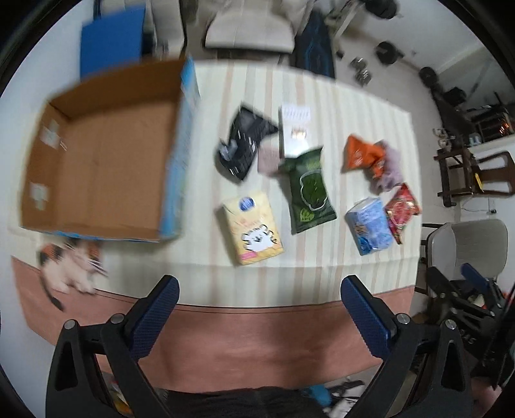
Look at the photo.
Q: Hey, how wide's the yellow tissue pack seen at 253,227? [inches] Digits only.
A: 2.4
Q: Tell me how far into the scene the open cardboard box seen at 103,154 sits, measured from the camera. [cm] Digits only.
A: 26.3
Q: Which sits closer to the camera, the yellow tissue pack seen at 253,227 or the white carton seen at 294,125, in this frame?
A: yellow tissue pack
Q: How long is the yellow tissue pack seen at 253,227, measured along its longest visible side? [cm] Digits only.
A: 9.0
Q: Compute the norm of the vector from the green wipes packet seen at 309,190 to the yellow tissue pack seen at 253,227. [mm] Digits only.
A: 98
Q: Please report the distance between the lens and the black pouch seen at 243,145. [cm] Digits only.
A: 28.4
